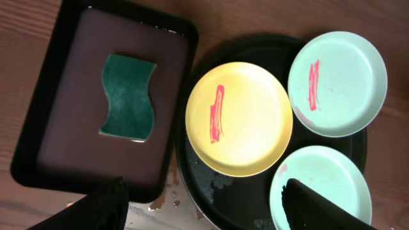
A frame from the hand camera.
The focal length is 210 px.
Moving straight along its axis, the tool tip reaches the level of the wavy-edged green sponge located at [128, 98] after 203 mm.
Seen from the wrist camera, the wavy-edged green sponge located at [128, 98] is offset from the fingertips by 108 mm left.
